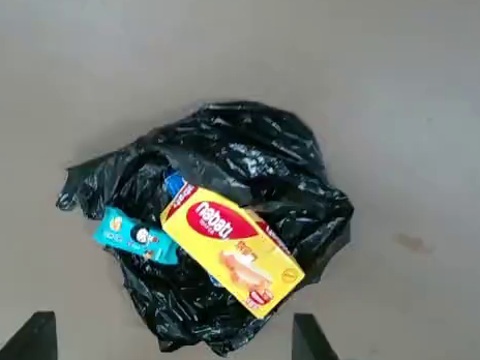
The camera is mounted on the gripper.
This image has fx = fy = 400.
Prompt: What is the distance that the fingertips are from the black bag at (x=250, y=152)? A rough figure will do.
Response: About 42 cm from the black bag at (x=250, y=152).

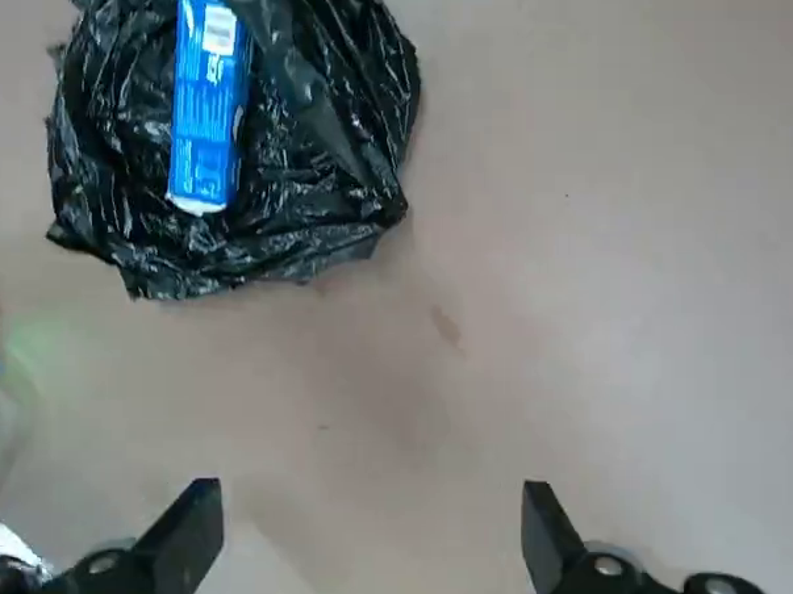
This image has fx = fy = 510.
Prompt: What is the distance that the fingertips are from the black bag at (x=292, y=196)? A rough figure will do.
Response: About 43 cm from the black bag at (x=292, y=196).

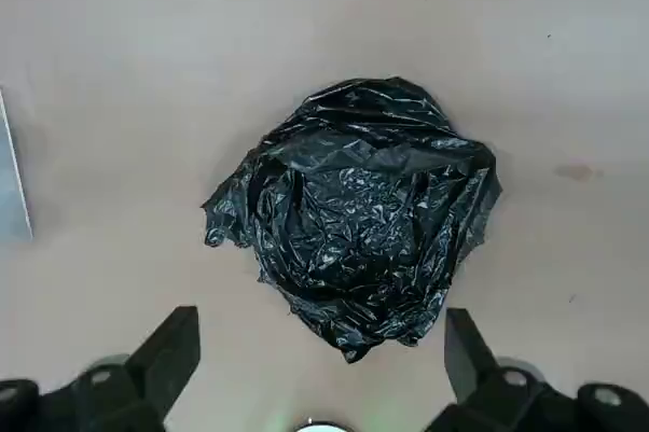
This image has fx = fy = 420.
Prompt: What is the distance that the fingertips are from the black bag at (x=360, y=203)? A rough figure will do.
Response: About 45 cm from the black bag at (x=360, y=203).

